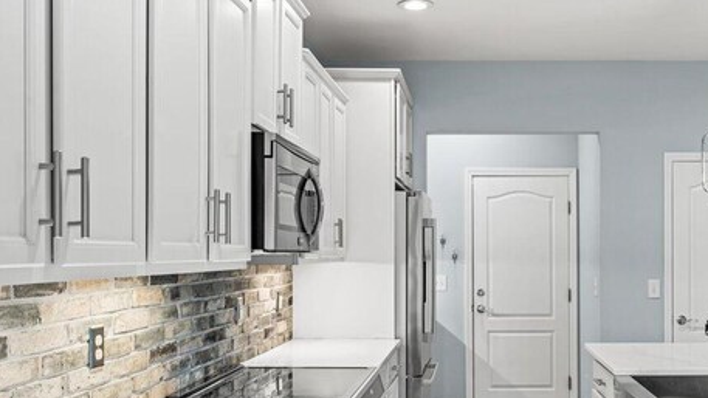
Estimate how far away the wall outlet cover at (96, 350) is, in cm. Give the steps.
Edge pixels: (96, 326), (96, 368)
Actual size ≈ 11.1 cm
Apparent size = 368 - 326 = 42 px
Focal length ≈ 760 px
Distance = focal length × actual size / apparent size = 760 × 11.1 / 42 = 200.9 cm
